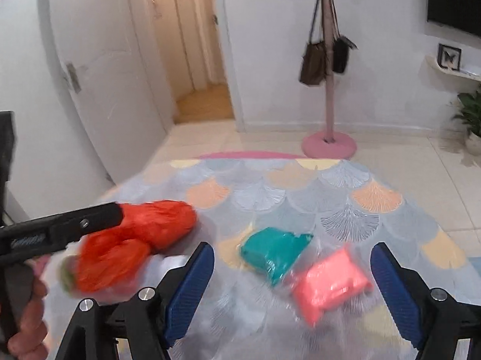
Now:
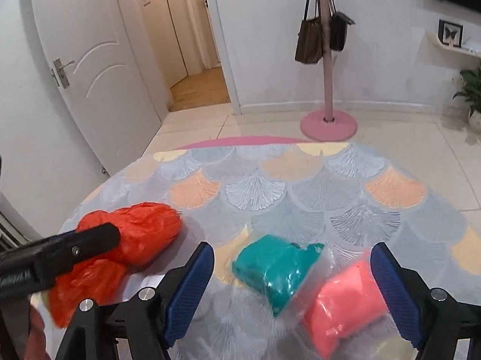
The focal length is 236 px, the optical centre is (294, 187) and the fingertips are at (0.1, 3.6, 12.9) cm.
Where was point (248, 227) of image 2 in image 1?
[253, 224]
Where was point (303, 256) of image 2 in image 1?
[297, 241]
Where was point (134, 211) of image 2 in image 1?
[159, 204]
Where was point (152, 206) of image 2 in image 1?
[175, 201]
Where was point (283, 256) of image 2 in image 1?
[282, 240]
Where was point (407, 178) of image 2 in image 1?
[387, 189]
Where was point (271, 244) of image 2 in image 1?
[272, 233]
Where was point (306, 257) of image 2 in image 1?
[300, 242]
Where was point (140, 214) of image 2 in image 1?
[165, 206]
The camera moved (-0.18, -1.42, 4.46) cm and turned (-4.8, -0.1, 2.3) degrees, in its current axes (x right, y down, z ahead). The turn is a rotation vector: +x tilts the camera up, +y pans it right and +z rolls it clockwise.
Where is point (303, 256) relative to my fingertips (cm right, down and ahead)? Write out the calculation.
In image 1: (297, 241)
Lens distortion: small
With the camera's turn undone = (297, 241) rotated by (4.8, 0.1, -2.3) degrees = (299, 220)
Disparity in y = 220 - 256 = -36 px
Pixels from centre = 220 - 187 = 33 px
Depth = (focal length * move down - pixels from centre * move ahead) / disparity = (236 * (-1.42) - 33 * 4.46) / (-36) = (-335.12 - 147.18) / (-36) = -482.3 / (-36) = 13.4 cm
Right of the camera ≈ 0.5 cm
Down from the camera ≈ 4.1 cm
Offset = (right, down, depth) - fingertips = (0.5, 4.1, 13.4) - (0.1, 3.6, 12.9) = (0.4, 0.5, 0.5) cm
Would the fingertips close on that exact spot? yes
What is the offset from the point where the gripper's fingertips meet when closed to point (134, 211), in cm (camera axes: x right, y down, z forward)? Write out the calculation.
In image 1: (159, 204)
Lens distortion: too large to triangulate
Depth by eye ≈ 15.4 cm
Right of the camera ≈ -12.7 cm
Down from the camera ≈ 1.9 cm
Offset = (right, down, depth) - fingertips = (-12.7, 1.9, 15.4) - (0.1, 3.6, 12.9) = (-12.8, -1.7, 2.5) cm
Would the fingertips close on that exact spot? no
